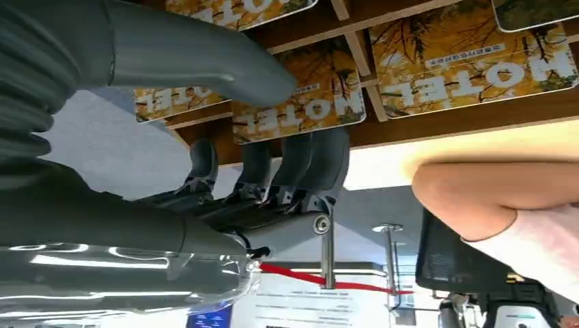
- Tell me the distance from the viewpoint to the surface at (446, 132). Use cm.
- 12.4 centimetres
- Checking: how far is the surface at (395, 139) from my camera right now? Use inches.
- 5.1 inches
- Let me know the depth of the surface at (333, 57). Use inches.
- 4.8 inches
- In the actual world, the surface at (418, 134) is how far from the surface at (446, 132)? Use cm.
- 1.1 centimetres
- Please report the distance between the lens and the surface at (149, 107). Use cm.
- 13.0 centimetres
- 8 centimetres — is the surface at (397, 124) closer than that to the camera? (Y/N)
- N
